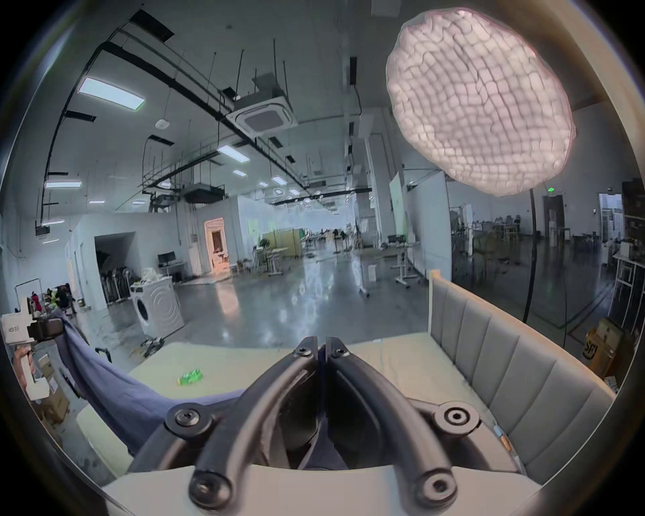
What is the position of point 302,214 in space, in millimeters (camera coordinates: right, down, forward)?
(-752, -1636, 6939)

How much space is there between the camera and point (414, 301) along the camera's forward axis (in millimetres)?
2567

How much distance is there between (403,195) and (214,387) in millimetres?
3633

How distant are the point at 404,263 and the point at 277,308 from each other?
2.494 meters

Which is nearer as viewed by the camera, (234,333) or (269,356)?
(269,356)

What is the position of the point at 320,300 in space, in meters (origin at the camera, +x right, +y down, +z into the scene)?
(-0.036, 0.725, 3.191)

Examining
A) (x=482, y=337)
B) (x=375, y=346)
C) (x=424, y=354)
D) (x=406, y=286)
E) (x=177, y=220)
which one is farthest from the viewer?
(x=177, y=220)

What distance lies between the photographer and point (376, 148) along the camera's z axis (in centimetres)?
547.0

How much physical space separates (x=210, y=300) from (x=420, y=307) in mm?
4171

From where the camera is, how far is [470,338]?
1.674 ft

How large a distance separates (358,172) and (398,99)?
564.2 cm

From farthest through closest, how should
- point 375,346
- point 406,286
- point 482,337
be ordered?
point 406,286 → point 375,346 → point 482,337

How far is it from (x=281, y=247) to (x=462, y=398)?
254.70 inches

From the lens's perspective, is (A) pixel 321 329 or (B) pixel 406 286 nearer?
(A) pixel 321 329

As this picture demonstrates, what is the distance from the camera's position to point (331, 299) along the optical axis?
10.497 feet

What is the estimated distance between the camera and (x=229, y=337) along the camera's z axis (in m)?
2.188

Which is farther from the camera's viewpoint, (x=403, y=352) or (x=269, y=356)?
(x=269, y=356)

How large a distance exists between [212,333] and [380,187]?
4.252 metres

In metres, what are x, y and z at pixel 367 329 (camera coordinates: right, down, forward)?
(0.523, 0.831, 2.100)

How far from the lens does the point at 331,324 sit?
2.343 m

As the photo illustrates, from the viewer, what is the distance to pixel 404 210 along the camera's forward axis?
318.6cm

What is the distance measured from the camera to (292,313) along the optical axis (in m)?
2.779

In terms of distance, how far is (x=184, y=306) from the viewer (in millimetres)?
3473
